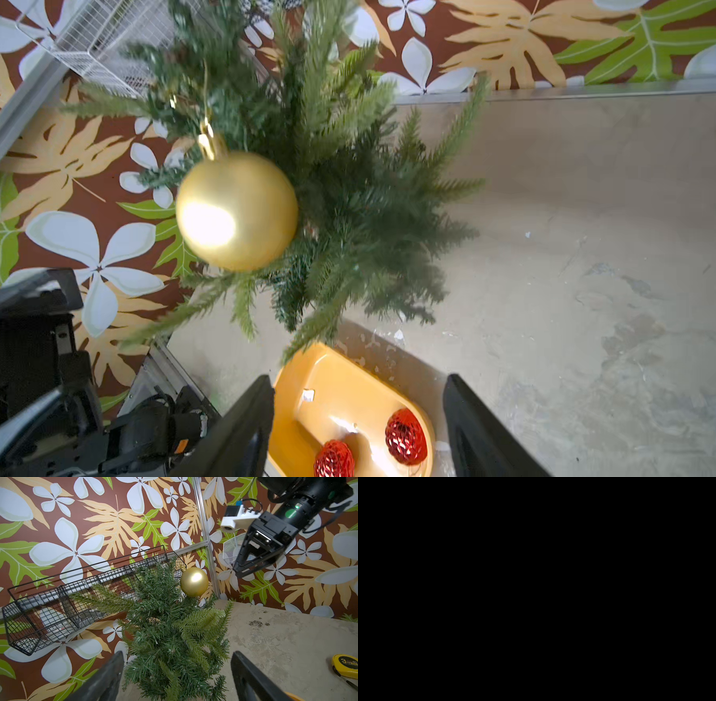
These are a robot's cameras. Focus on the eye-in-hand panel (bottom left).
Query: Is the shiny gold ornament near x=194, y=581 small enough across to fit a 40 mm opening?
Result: Nope.
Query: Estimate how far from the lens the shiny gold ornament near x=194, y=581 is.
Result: 9.3 in.
